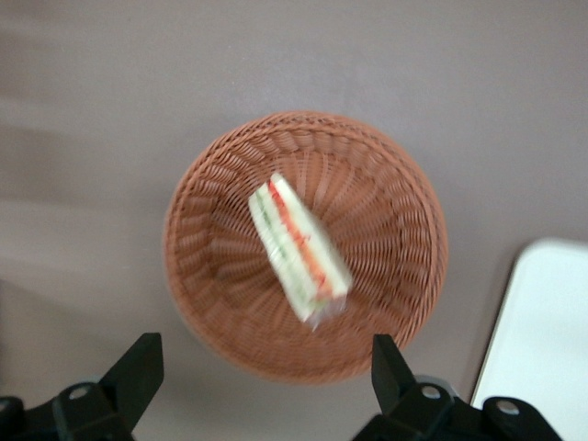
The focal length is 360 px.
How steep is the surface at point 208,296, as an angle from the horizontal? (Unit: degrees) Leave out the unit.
57
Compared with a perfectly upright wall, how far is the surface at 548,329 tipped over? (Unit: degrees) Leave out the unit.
90
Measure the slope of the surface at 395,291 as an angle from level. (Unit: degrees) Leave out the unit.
55
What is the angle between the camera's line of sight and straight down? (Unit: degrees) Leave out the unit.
11
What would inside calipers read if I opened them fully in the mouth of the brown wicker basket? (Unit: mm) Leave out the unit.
273
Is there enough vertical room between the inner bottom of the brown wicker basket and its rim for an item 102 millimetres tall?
No
